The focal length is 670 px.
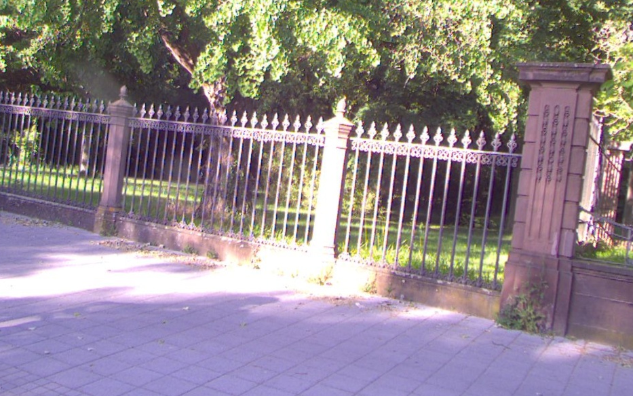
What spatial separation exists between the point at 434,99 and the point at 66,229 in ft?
52.8

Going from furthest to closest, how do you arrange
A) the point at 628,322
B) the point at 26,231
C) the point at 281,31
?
the point at 26,231 > the point at 281,31 > the point at 628,322

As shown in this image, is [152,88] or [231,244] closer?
[231,244]

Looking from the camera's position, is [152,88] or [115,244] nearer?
[115,244]

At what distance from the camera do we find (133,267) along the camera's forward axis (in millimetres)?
8111

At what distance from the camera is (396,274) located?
8051mm

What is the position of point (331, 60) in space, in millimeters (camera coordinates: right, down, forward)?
(172, -1693, 8582)

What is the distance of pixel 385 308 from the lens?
7.52 meters

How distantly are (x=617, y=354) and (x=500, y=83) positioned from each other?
483 cm

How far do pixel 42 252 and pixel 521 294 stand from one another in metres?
5.78

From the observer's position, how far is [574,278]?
7170 mm

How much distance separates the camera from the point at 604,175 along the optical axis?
14.3m

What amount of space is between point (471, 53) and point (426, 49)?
85 centimetres

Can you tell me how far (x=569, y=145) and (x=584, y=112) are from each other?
13.6 inches

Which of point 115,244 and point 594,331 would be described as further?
point 115,244

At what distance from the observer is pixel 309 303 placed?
7.37m

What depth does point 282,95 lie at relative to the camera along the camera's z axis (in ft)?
84.3

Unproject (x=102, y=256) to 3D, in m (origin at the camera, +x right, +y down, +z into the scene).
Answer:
(-2.80, 0.73, 8.54)

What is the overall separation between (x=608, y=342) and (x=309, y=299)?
10.1ft

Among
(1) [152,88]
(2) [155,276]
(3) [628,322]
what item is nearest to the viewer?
(3) [628,322]

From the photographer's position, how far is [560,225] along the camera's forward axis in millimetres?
7210

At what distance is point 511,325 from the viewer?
7265mm

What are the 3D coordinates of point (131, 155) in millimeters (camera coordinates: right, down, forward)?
(-2825, -632, 10013)
